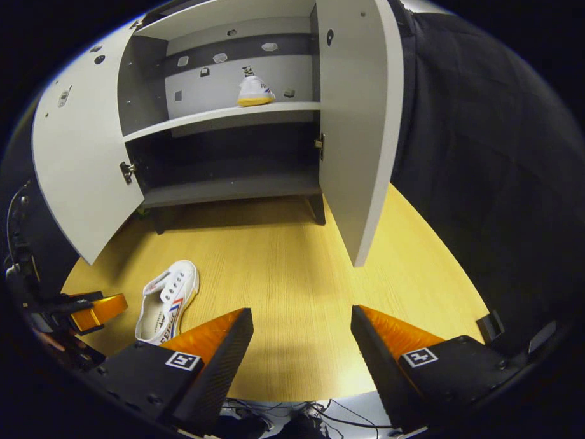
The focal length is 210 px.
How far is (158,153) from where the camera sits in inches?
19.60

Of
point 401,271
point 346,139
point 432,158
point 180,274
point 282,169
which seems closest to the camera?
point 346,139

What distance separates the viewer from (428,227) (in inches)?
19.49

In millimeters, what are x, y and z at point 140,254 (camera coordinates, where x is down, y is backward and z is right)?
(110, -451, -436)

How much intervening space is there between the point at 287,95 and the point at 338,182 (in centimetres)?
45.4

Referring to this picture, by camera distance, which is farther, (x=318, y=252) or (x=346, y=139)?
(x=318, y=252)

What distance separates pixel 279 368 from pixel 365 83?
43.1 cm

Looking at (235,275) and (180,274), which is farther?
(235,275)

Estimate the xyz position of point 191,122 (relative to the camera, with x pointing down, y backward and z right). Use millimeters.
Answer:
(-222, -327, -205)

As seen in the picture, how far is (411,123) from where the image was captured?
0.780 m

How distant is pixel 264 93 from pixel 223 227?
394 millimetres

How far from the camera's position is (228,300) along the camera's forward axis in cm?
34.7

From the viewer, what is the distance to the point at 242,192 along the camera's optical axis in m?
0.434

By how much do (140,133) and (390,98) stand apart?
0.480 meters

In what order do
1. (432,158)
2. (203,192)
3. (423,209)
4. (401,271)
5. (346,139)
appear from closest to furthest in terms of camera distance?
(346,139)
(401,271)
(203,192)
(432,158)
(423,209)

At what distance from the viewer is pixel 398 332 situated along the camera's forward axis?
0.291 ft

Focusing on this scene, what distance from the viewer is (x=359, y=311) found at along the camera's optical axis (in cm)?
12.6

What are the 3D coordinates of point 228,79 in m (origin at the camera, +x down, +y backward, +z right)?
(-0.504, -0.469, -0.207)

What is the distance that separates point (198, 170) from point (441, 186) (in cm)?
98.9

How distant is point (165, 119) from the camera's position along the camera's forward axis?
0.503 m

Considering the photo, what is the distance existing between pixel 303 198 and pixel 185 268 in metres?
0.420

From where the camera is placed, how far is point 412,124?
77.2 cm

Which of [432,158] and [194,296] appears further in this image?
[432,158]
